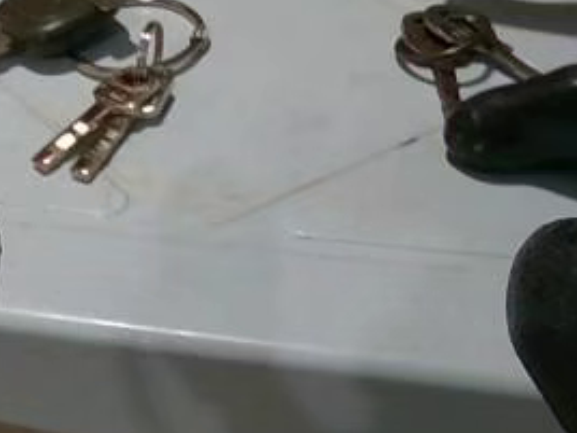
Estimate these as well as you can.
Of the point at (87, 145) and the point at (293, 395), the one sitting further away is the point at (87, 145).
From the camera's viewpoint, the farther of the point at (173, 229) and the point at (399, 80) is the point at (399, 80).
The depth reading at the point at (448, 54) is 25 cm.
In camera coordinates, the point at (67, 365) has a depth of 19 cm.
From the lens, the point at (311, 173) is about 22 cm away.
